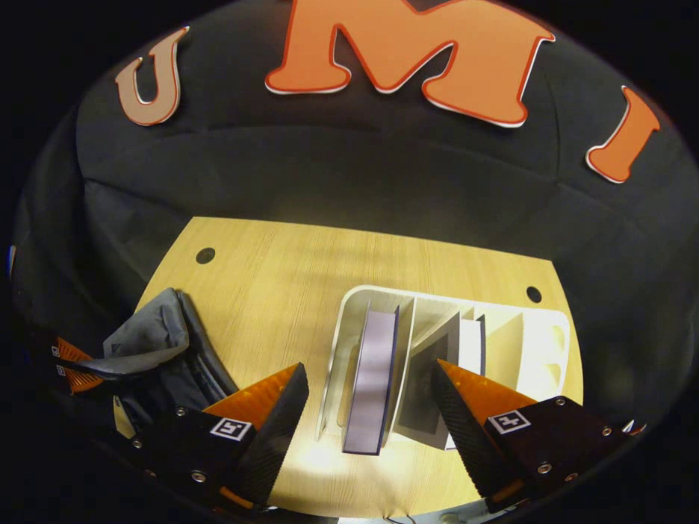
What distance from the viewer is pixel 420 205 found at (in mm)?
463

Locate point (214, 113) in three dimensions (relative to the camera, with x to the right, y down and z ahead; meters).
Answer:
(-0.240, -0.297, 0.292)

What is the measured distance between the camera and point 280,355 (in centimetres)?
39.1

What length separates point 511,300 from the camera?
0.468 metres

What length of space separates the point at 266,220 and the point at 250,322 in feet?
1.052

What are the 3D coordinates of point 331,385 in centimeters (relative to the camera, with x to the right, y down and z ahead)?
(-3.2, 23.4, 35.4)

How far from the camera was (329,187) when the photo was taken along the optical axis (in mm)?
463

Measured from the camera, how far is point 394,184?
0.423 meters

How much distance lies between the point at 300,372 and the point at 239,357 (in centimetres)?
32.9

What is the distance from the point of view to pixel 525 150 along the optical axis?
266 mm

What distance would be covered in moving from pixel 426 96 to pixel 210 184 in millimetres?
503

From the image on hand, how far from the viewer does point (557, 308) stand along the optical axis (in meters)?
0.444

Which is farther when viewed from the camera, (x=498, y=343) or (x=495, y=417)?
(x=498, y=343)

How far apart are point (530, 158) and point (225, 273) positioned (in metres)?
0.670

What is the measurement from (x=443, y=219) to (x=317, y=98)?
374 mm

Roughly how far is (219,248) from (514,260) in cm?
78.3

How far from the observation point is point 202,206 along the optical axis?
1.897 feet

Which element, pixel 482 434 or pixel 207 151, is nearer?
pixel 482 434

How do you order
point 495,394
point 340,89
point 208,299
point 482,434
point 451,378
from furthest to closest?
point 208,299
point 340,89
point 451,378
point 495,394
point 482,434

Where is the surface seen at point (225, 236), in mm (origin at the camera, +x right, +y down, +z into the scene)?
(-337, -81, 587)

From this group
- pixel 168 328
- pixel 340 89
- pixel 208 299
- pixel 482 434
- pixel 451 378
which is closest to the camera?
pixel 482 434

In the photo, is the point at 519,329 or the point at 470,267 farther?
the point at 470,267

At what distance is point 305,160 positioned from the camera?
397 mm
